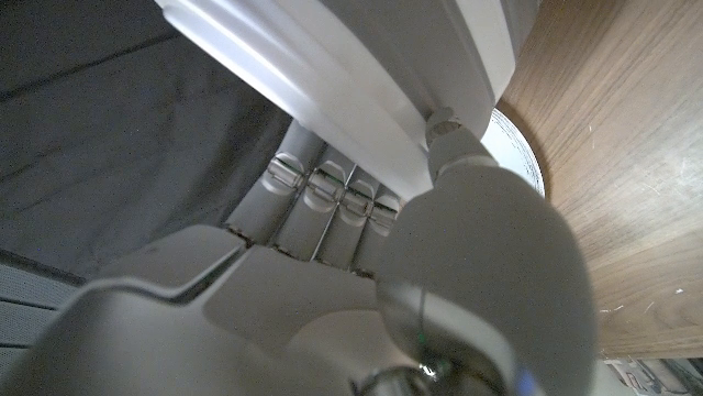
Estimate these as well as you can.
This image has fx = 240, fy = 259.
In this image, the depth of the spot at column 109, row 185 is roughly 0.497 m.
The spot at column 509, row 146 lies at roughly 0.335 m from the camera.
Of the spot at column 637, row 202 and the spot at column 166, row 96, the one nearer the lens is the spot at column 637, row 202.
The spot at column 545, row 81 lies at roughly 0.269 m from the camera.
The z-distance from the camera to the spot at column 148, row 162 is 0.515 m.
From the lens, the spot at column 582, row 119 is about 0.255 m away.
